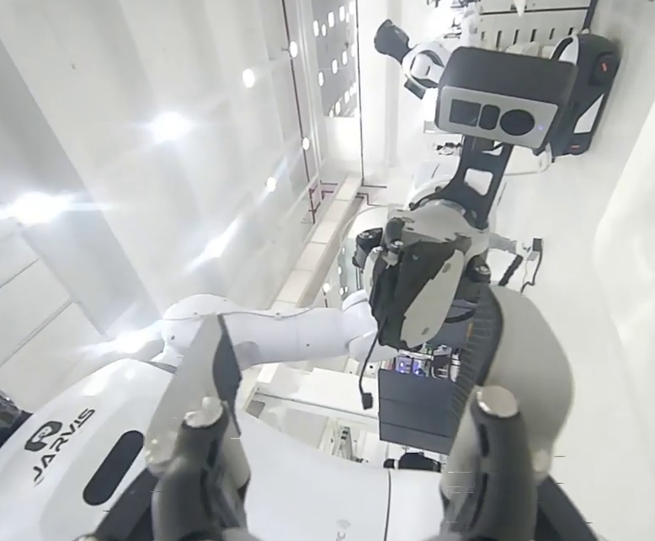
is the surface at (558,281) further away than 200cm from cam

yes

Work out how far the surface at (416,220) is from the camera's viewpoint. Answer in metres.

about 0.266m

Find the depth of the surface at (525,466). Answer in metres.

about 0.067m

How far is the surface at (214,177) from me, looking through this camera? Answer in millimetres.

about 6089mm

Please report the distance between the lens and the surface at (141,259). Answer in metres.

about 5.293m

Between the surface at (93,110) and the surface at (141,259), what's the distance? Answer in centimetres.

about 179.2cm

